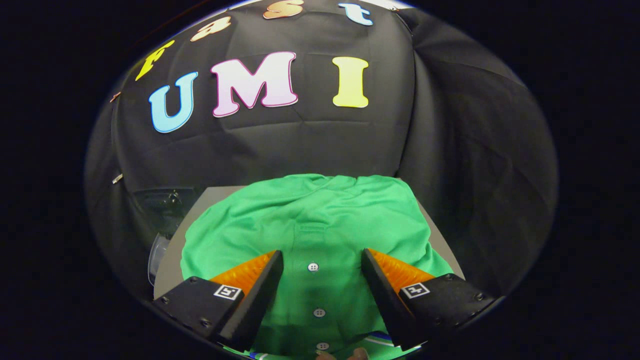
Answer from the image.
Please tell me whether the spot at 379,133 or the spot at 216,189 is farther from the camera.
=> the spot at 379,133
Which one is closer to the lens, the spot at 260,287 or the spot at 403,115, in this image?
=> the spot at 260,287
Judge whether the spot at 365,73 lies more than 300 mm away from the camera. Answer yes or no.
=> yes
